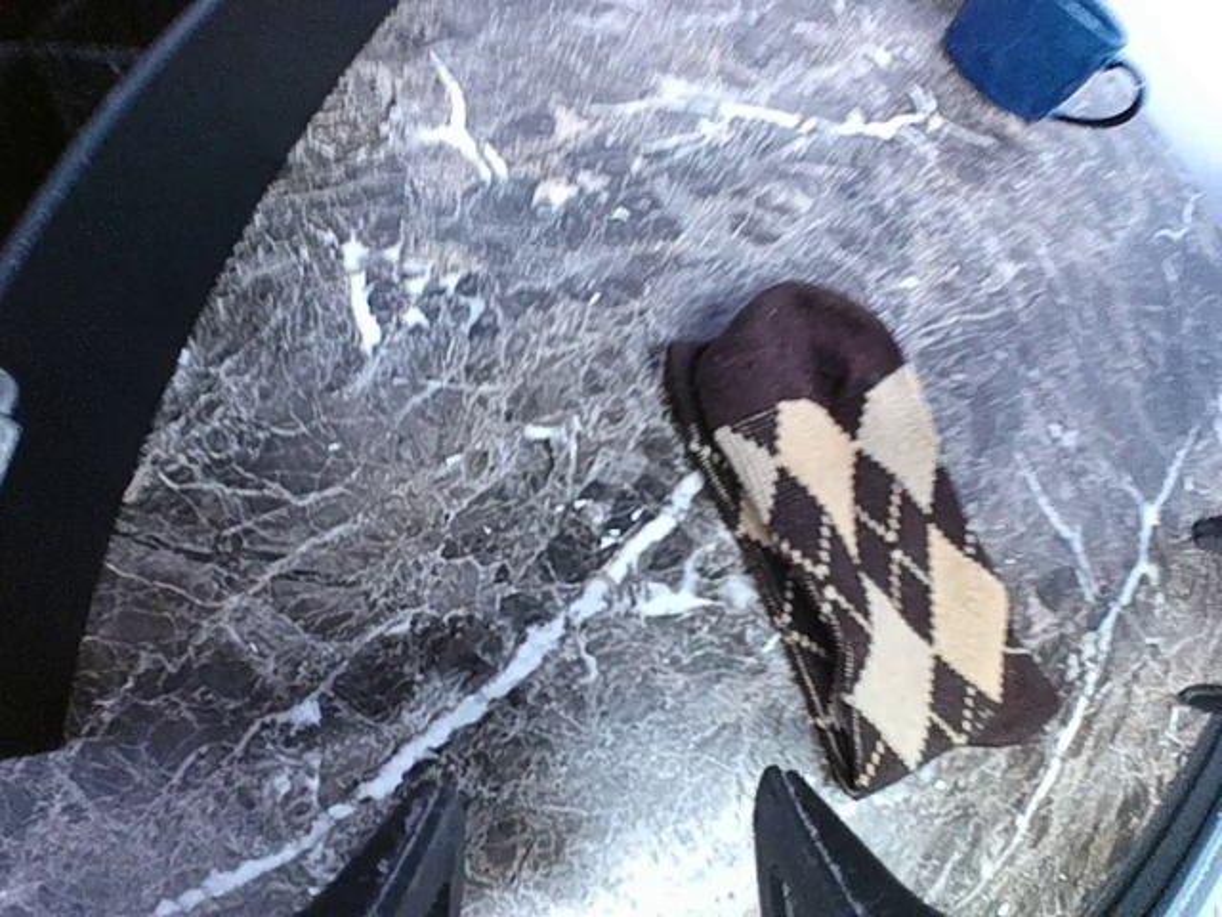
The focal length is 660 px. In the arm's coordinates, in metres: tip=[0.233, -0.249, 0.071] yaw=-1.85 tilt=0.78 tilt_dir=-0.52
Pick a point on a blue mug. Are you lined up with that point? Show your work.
Blue mug: pixel (1028, 52)
Going straight down, the gripper lands at: (546, 758)
Error right in the image ≈ 0.248 m
Error up in the image ≈ 0.310 m
Image right, in the arm's axes = (cos(yaw), sin(yaw)) = (cos(-1.85), sin(-1.85)) = (-0.276, -0.961)
Image up, in the arm's axes = (-sin(yaw), cos(yaw)) = (0.961, -0.276)
Move = error right * image right + error up * image up = 0.248 * (-0.276, -0.961) + 0.310 * (0.961, -0.276) = (0.229, -0.324) m
Goal = tip + move = (0.233, -0.249) + (0.229, -0.324) = (0.462, -0.573) m
Length of the move = sqrt(0.229^2 + (-0.324)^2) = 0.397 m
Lined up (within 0.02 m)? 0.397 >= 0.02, so no
